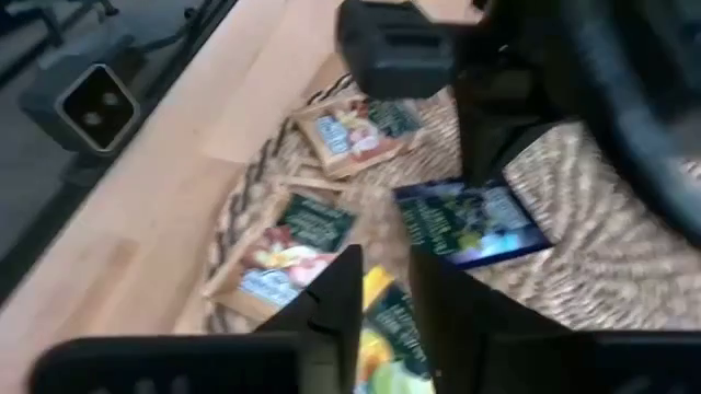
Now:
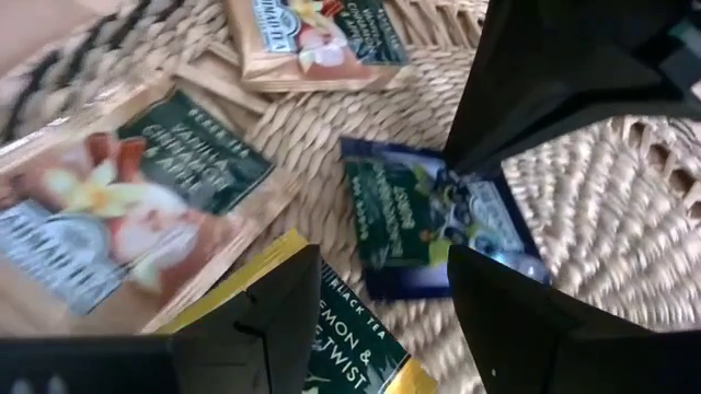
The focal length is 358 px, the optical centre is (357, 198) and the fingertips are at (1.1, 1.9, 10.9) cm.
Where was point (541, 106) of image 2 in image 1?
[496, 141]
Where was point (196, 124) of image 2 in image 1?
[309, 208]
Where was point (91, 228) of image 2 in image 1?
[281, 274]
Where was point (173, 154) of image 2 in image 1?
[304, 227]
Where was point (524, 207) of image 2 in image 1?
[526, 197]
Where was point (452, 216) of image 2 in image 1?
[474, 217]
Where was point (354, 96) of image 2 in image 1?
[391, 162]
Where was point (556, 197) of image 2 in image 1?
[553, 182]
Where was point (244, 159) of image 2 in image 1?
[339, 219]
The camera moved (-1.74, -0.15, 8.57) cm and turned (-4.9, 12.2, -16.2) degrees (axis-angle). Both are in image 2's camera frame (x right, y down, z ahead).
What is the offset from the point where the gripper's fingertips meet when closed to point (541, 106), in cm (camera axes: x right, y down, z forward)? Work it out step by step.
In image 1: (496, 141)
Lens distortion: small
Corrected for the turn = (496, 141) rotated by (4.9, -12.2, 16.2) degrees = (430, 143)
Parallax in x = 430 - 541 = -111 px
Pixels from centre = 430 - 357 = 73 px
Depth = (focal length × move right - pixels from centre × move ahead) / parallax = (358 × (-1.74) - 73 × 8.57) / (-111) = (-622.92 - 625.61) / (-111) = -1248.53 / (-111) = 11.2 cm
Right of the camera = (x - centre x) × depth / focal length = (541 - 357) × 11.2 / 358 = 5.8 cm
Down from the camera = (y - centre y) × depth / focal length = (106 - 198) × 11.2 / 358 = -2.9 cm
Offset = (right, down, depth) - fingertips = (5.8, -2.9, 11.2) - (1.1, 1.9, 10.9) = (4.7, -4.8, 0.3) cm
Between the fingers? no
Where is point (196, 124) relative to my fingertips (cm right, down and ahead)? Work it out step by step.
In image 1: (309, 208)
Lens distortion: small
Corrected for the turn = (309, 208) rotated by (4.9, -12.2, 16.2) degrees = (232, 152)
Parallax in x = 232 - 196 = 36 px
Pixels from centre = 232 - 357 = -125 px
Depth = (focal length × move right - pixels from centre × move ahead) / parallax = (358 × (-1.74) - (-125) × 8.57) / 36 = (-622.92 - (-1071.25)) / 36 = 448.33 / 36 = 12.5 cm
Right of the camera = (x - centre x) × depth / focal length = (196 - 357) × 12.5 / 358 = -5.6 cm
Down from the camera = (y - centre y) × depth / focal length = (124 - 198) × 12.5 / 358 = -2.6 cm
Offset = (right, down, depth) - fingertips = (-5.6, -2.6, 12.5) - (1.1, 1.9, 10.9) = (-6.7, -4.5, 1.6) cm
Between the fingers? no
